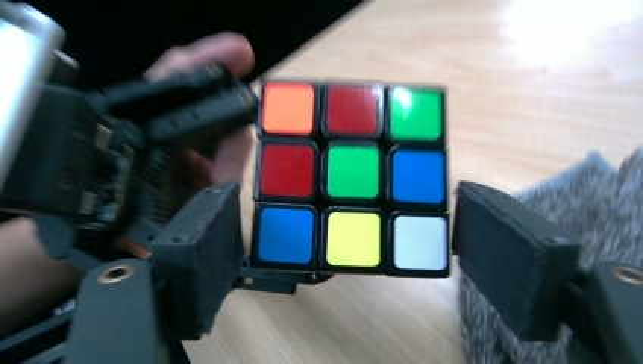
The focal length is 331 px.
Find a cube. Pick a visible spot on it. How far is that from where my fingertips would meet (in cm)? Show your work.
Where the fingertips would meet: pixel (346, 200), depth ≈ 11.2 cm
Cube: pixel (352, 175), depth ≈ 11.3 cm
Forward = object depth − fingertip depth = 11.3 − 11.2 = 0.1 cm
Right of the fingertips ≈ 0.2 cm
Down from the fingertips ≈ -0.9 cm
Straight-line distance = √(forward² + right² + down²) = √(0.1² + 0.2² + (-0.9)²) = 0.9 cm
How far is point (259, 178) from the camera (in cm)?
11.4
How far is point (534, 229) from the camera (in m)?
0.068
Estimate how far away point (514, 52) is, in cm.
31.3
